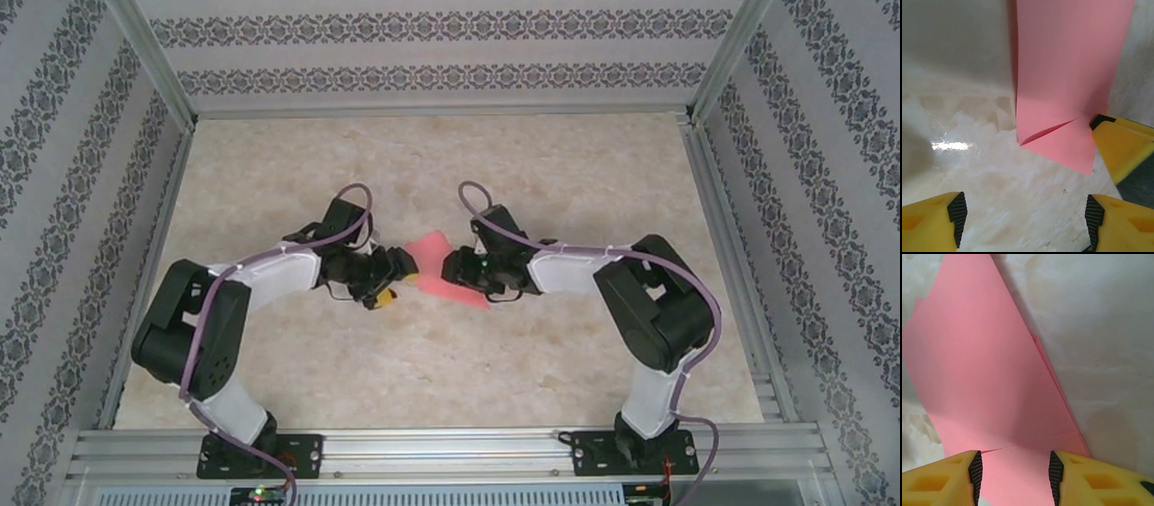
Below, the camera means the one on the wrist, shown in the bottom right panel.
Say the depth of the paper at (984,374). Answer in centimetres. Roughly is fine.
11 centimetres
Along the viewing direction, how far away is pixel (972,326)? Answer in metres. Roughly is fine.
0.11 metres
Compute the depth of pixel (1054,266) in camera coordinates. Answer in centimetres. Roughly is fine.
9 centimetres
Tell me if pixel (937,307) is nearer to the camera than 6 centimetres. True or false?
false
